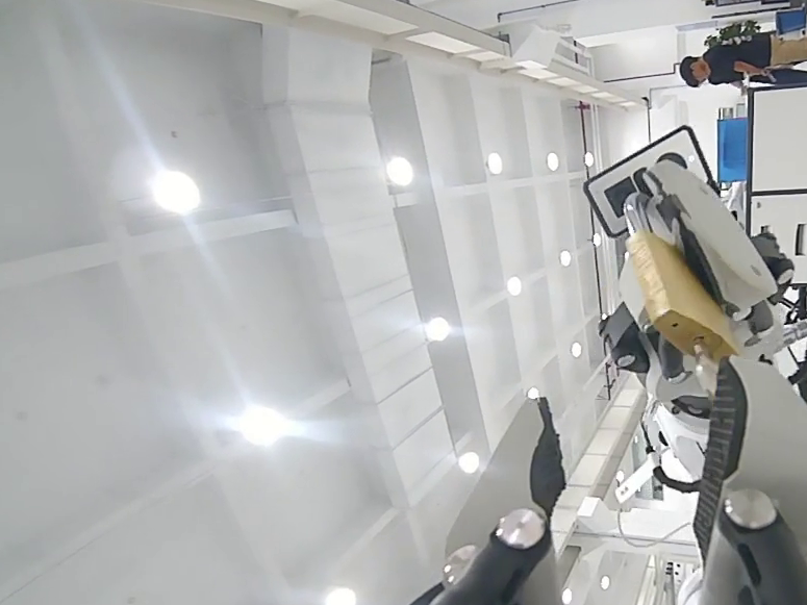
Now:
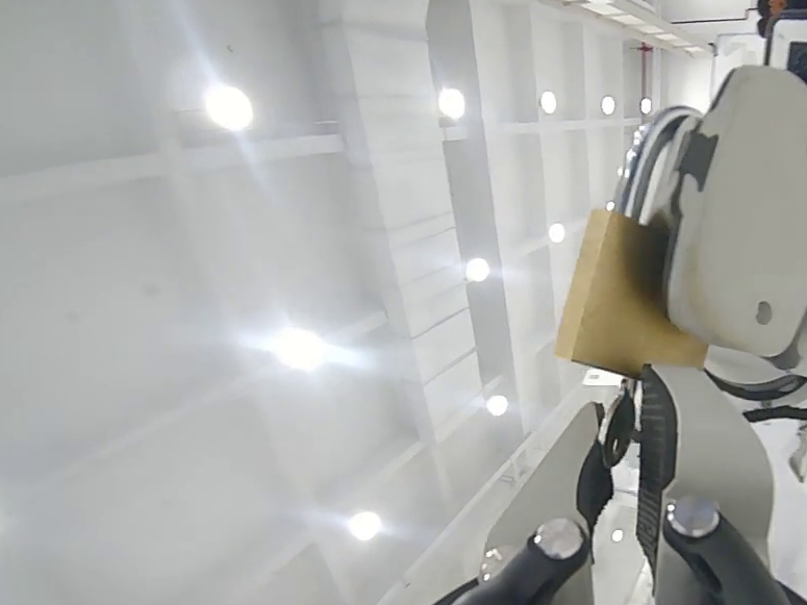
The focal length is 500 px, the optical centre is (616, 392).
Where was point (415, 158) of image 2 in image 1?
[368, 226]
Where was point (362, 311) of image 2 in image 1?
[324, 382]
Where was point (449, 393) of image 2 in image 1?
[419, 454]
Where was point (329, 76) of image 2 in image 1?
[277, 155]
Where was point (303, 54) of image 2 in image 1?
[250, 136]
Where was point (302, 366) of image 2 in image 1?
[265, 442]
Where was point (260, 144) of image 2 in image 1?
[210, 225]
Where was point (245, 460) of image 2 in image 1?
[212, 544]
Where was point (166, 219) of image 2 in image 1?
[118, 305]
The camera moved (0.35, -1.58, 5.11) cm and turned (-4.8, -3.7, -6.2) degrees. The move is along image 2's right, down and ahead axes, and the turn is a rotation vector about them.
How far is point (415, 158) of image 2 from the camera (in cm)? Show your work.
Match in image 1: (368, 226)
Lens distortion: too large to triangulate
Depth by eye ~ 373.2 cm
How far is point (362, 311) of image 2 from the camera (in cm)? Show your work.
Match in image 1: (324, 382)
Lens distortion: too large to triangulate
Depth by eye ~ 378.2 cm
